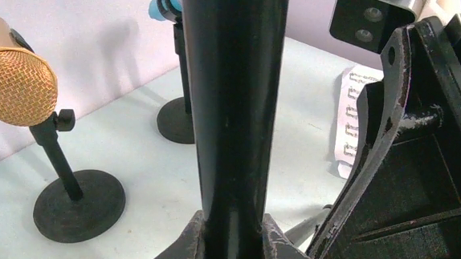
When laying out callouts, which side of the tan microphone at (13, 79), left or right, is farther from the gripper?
left
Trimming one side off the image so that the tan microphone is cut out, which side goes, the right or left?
left
